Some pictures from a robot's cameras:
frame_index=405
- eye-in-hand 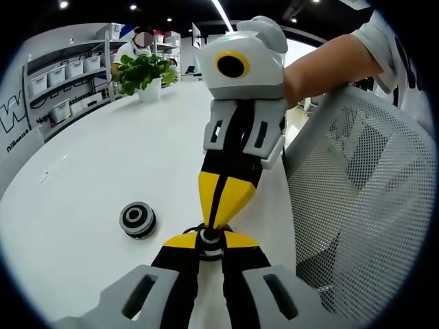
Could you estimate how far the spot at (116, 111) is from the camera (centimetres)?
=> 58.5 cm
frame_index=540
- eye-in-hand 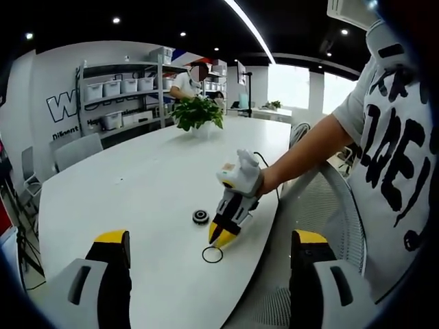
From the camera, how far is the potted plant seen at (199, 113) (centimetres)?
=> 90.4 cm
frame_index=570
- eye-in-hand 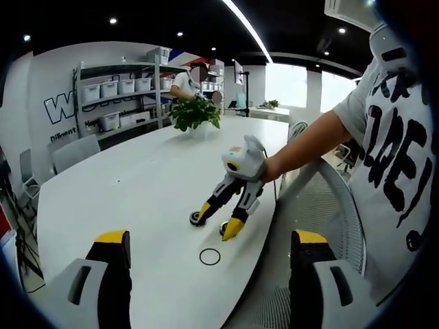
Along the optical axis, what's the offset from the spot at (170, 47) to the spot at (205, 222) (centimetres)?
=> -230.0 cm
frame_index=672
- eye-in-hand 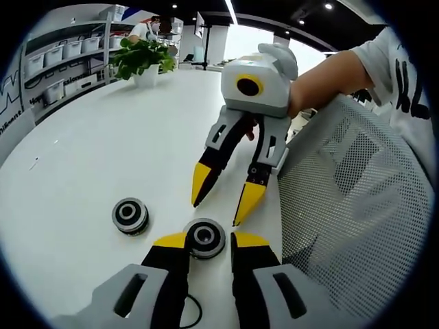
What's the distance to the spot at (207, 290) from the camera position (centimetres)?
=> 9.9 cm
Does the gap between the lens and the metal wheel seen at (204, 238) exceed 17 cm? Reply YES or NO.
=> NO
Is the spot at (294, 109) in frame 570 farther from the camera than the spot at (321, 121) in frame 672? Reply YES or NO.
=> YES
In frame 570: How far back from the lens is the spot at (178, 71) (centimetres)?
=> 286.4 cm
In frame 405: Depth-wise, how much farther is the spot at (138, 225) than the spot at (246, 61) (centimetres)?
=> 4.0 cm
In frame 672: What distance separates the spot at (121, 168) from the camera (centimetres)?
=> 19.5 cm
